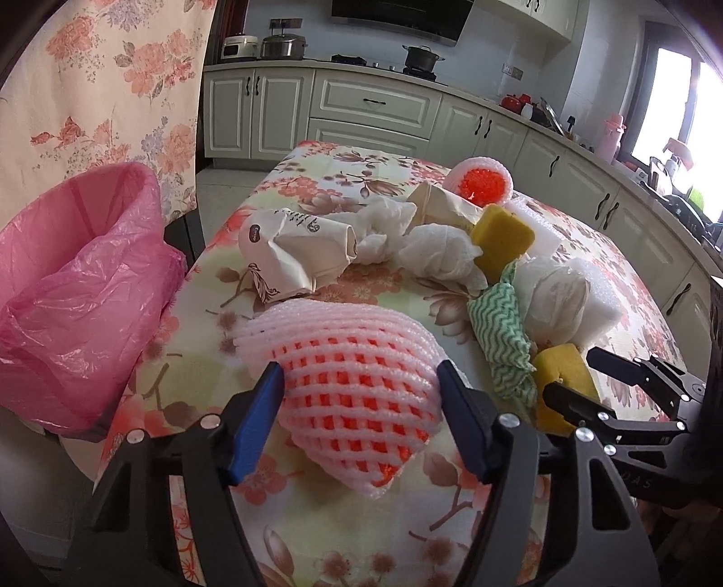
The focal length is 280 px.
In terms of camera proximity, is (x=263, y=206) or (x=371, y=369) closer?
(x=371, y=369)

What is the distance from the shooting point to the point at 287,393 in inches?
4.43

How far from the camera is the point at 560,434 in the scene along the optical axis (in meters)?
0.13

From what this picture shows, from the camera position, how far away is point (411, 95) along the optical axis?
1.27 metres

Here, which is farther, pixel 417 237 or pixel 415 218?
pixel 415 218

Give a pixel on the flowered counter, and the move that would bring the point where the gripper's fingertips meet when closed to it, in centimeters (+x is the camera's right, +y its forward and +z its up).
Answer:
(316,533), offset (-2.1, -3.0, -8.3)

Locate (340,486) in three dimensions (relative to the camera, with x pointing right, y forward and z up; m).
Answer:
(-0.010, 0.121, -0.098)

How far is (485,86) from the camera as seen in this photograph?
1.49 meters

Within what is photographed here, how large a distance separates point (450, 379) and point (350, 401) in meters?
0.04

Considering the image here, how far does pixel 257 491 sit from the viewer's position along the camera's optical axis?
4.34 inches

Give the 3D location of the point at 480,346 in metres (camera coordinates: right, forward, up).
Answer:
(0.092, 0.197, -0.037)

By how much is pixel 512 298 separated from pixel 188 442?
20.4 centimetres

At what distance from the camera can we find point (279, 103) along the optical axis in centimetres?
134.1

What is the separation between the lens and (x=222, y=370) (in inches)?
5.97

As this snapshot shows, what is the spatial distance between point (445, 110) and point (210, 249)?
163.5 cm

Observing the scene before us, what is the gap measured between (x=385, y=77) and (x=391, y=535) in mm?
1754

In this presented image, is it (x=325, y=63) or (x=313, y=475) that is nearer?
(x=313, y=475)

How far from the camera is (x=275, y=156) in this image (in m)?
1.60
